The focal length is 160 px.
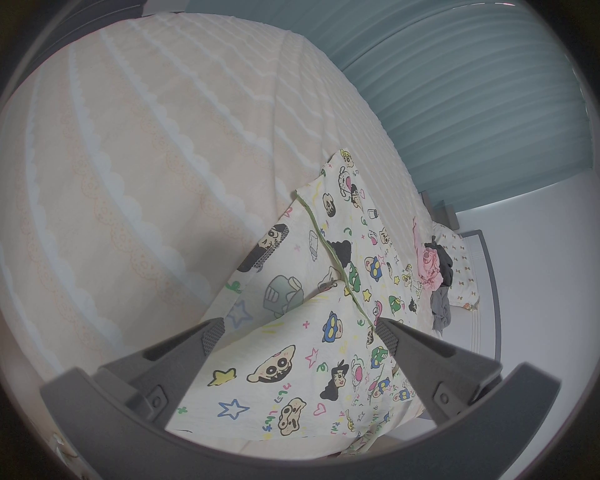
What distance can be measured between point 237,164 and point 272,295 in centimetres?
14.0

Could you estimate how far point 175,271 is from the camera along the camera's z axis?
10.7cm

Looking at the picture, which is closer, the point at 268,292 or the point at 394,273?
the point at 268,292

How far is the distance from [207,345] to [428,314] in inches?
35.57

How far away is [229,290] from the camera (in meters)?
0.13

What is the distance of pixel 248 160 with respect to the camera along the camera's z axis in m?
0.17

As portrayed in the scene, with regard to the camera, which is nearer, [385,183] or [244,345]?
[244,345]

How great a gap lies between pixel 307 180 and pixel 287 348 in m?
0.21

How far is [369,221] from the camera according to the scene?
33.8 cm

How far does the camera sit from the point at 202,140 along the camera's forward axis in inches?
5.48

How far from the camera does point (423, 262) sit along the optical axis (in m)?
0.57

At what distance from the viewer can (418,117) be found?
84.0 centimetres

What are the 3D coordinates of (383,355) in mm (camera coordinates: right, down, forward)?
(176, 242, 270)

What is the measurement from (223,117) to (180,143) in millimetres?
71

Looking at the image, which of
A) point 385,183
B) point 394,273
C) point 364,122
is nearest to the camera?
point 394,273

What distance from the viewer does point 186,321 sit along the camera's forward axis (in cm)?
10.3

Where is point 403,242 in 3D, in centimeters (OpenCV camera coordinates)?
(34.9, 0.7, 48.5)

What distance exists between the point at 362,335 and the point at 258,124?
0.35 meters

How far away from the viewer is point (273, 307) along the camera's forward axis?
5.74 inches

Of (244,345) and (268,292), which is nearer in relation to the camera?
(244,345)

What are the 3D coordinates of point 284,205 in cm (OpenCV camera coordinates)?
(-1.7, -4.1, 18.6)

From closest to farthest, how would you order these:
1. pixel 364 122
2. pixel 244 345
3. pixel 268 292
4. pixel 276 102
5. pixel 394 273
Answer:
pixel 244 345 < pixel 268 292 < pixel 276 102 < pixel 394 273 < pixel 364 122

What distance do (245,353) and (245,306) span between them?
40 millimetres
